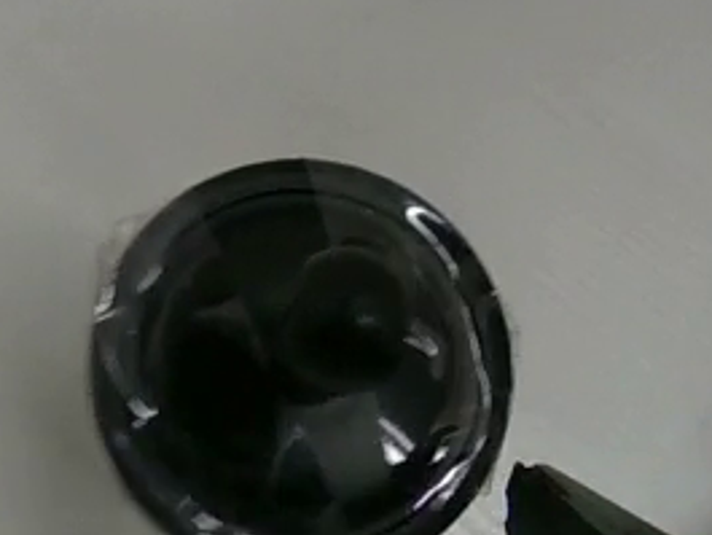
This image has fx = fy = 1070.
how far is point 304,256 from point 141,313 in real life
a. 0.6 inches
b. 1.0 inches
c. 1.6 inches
b. 1.0 inches
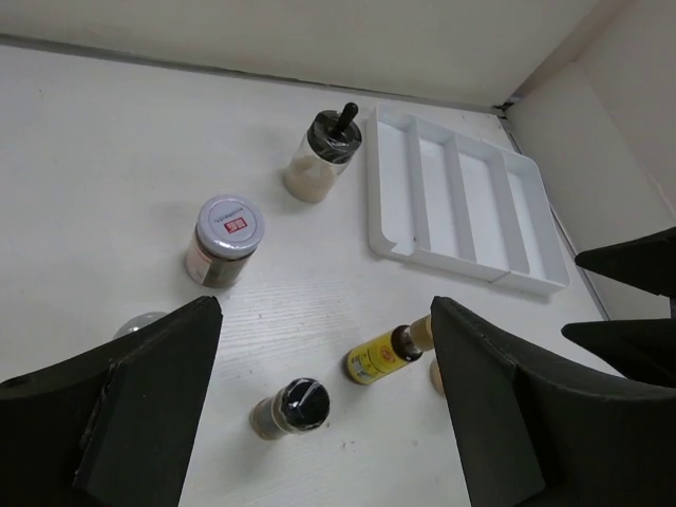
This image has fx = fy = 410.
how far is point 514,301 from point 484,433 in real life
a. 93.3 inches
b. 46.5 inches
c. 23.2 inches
c. 23.2 inches
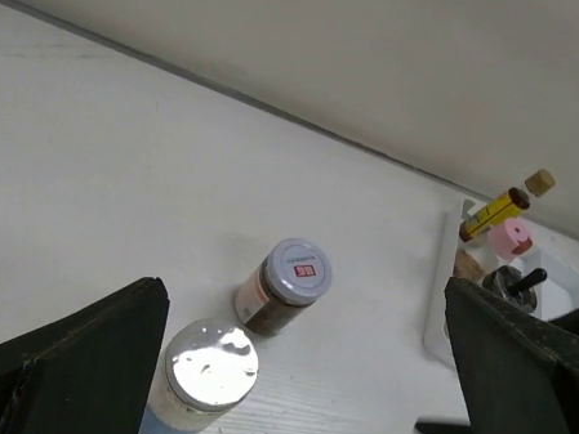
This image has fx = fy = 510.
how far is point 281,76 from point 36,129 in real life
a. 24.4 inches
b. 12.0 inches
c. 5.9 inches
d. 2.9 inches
b. 12.0 inches
